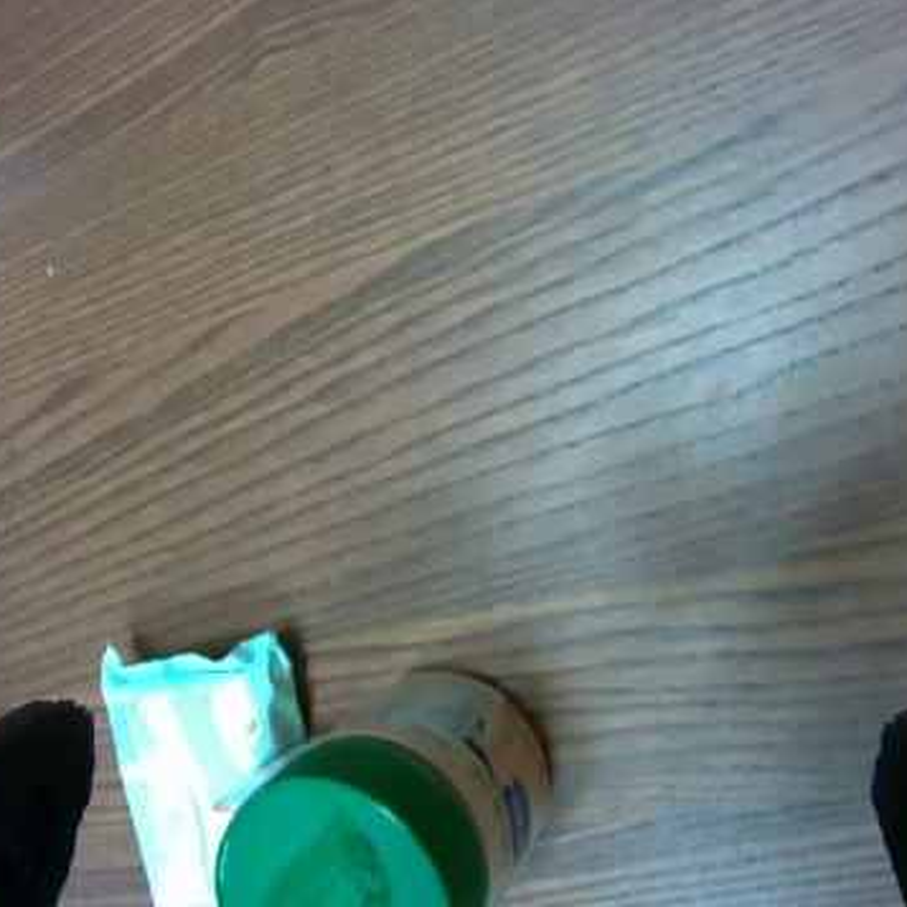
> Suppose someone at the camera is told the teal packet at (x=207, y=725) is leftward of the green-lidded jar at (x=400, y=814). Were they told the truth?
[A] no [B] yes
[B]
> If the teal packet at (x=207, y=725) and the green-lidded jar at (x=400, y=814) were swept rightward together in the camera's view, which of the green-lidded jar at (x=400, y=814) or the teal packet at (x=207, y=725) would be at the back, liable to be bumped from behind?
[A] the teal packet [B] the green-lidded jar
[A]
